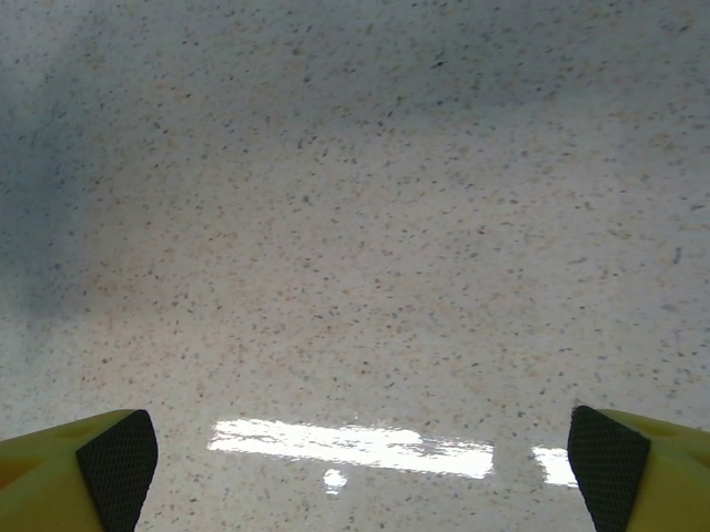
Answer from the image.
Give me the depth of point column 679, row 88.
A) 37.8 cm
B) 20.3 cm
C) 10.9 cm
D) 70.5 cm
B

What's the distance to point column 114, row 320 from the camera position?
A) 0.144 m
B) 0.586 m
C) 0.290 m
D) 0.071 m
C

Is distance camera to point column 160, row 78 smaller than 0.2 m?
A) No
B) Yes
A

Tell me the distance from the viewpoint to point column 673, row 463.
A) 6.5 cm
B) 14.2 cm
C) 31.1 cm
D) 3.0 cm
A

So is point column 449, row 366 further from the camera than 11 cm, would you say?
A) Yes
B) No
A

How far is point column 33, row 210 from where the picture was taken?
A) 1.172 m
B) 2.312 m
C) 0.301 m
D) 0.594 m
C

